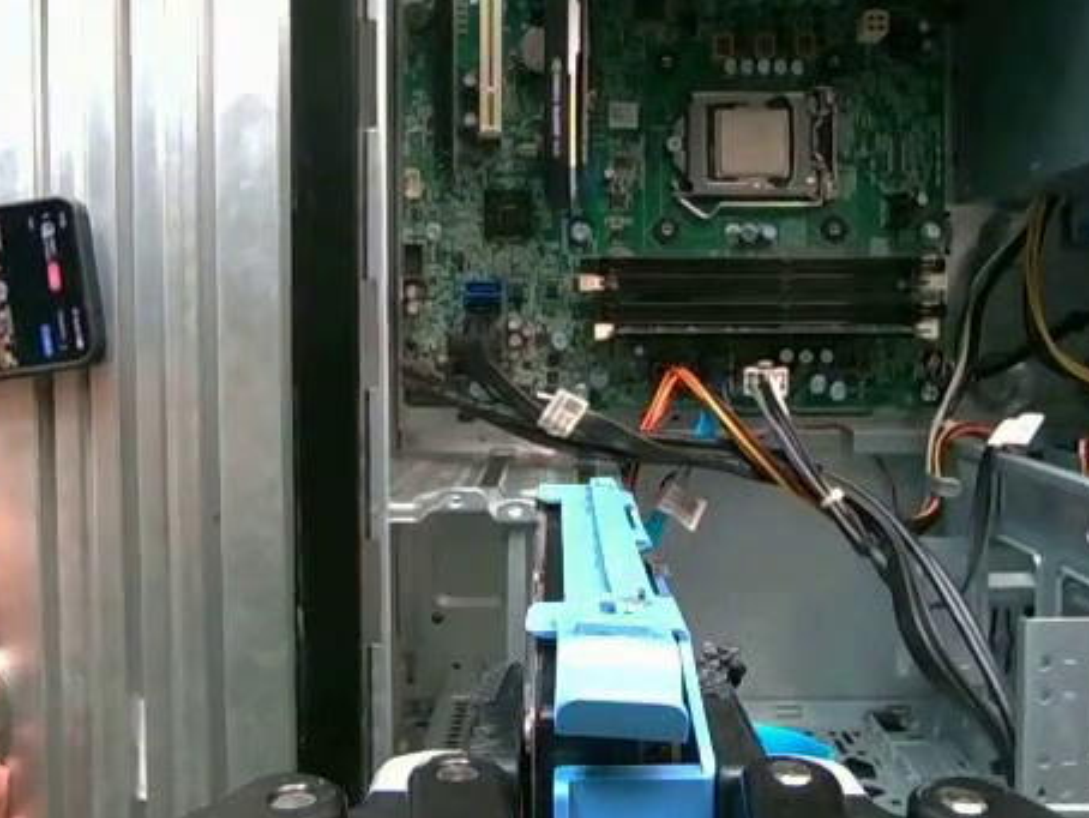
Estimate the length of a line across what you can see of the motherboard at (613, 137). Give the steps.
True size ≈ 24.1 cm
Endpoints: (404, 137), (941, 137)
Apparent size = 941 − 404 = 537 px
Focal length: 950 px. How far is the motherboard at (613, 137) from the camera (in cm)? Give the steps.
Distance from the camera = focal length × true size ÷ apparent size = 950 × 24.1 ÷ 537 = 42.6 cm
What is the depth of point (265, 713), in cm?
45.1
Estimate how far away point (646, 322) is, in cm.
41.4
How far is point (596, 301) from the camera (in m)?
0.414
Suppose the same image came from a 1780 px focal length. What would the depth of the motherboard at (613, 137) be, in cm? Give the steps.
Distance from the camera = focal length × true size ÷ apparent size = 1780 × 24.1 ÷ 537 = 79.9 cm
